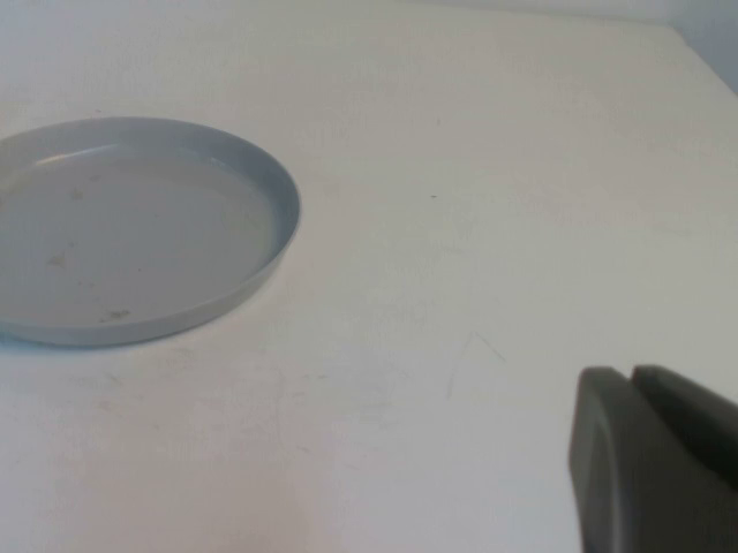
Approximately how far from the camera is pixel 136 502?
25.1 cm

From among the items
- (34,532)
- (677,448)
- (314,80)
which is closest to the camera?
(677,448)

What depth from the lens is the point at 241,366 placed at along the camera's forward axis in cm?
30.6

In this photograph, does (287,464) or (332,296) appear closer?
(287,464)

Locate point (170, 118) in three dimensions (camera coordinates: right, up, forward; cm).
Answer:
(-13.3, 11.7, 47.5)

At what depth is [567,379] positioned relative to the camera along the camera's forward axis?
0.318 meters

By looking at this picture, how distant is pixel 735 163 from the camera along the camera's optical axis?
1.657ft

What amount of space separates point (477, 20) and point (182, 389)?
1.774 ft

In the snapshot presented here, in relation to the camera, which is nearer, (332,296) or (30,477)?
(30,477)

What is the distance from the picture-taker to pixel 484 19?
0.701 meters

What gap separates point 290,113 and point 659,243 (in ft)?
0.856

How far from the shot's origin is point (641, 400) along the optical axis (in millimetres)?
101

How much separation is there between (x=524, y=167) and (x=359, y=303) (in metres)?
0.188

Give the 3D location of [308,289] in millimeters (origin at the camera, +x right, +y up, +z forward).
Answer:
(-29, 1, 350)

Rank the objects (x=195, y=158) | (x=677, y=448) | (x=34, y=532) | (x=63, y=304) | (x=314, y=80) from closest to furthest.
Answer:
(x=677, y=448), (x=34, y=532), (x=63, y=304), (x=195, y=158), (x=314, y=80)

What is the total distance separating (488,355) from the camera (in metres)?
0.326

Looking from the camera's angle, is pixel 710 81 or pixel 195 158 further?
pixel 710 81

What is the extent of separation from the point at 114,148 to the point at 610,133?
1.145ft

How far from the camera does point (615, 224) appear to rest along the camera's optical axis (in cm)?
42.6

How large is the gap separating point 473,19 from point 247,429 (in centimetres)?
55.0

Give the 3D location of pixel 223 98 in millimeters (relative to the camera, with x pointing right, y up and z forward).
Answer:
(-103, 139, 507)

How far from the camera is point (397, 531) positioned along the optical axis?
251 millimetres

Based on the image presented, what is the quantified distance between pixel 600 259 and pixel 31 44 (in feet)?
1.494
